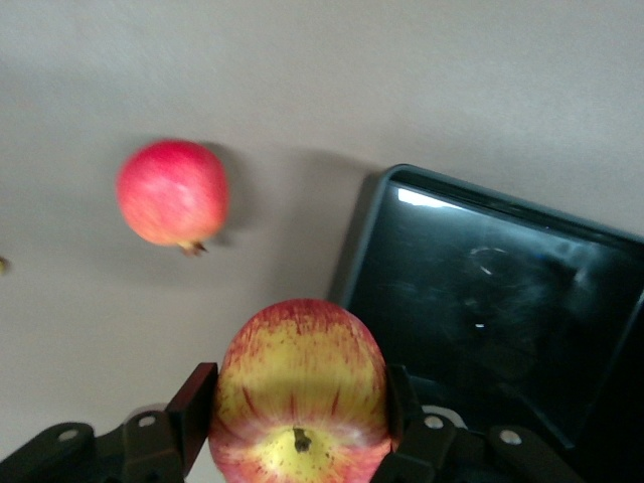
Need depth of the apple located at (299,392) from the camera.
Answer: 12.3 centimeters.
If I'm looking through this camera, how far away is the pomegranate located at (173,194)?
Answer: 25.4 centimeters.
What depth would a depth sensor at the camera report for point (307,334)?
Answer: 13.5 centimeters.
